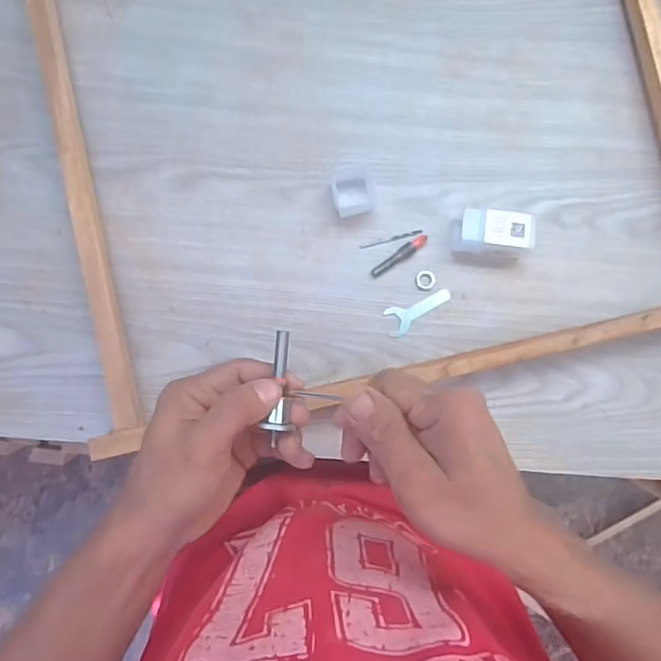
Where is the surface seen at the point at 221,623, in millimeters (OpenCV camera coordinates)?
(-65, 176, 320)

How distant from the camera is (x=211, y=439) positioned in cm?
29.7

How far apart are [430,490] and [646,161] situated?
1.444 ft

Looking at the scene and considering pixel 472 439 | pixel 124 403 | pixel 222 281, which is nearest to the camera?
pixel 472 439

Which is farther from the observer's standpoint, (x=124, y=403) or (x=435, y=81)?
(x=435, y=81)

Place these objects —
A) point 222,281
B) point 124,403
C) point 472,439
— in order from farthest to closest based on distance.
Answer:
point 222,281, point 124,403, point 472,439

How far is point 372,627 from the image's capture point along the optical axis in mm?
297

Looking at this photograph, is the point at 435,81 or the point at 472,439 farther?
the point at 435,81

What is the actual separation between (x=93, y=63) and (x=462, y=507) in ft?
1.58

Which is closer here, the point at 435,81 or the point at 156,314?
the point at 156,314

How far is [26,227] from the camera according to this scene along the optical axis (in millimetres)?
481

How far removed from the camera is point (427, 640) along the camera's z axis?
283 millimetres

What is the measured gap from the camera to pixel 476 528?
0.28m

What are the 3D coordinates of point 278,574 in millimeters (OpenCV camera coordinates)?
(-35, 163, 357)

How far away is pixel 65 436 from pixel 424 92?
455mm

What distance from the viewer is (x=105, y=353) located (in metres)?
0.44

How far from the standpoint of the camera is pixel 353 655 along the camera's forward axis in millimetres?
272

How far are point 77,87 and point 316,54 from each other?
218mm

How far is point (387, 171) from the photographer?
514 mm

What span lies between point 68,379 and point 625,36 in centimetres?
61.4

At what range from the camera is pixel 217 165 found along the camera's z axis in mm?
502

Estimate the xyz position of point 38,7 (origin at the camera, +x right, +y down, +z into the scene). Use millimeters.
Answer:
(-248, -274, 476)

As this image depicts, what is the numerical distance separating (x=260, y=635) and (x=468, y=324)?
1.048ft
